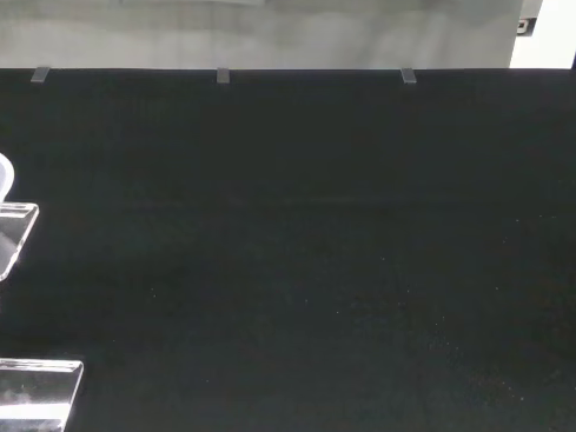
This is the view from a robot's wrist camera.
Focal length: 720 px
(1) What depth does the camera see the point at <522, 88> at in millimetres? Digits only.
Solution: 1036
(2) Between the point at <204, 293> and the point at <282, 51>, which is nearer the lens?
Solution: point at <204, 293>
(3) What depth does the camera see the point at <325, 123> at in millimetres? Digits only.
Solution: 949
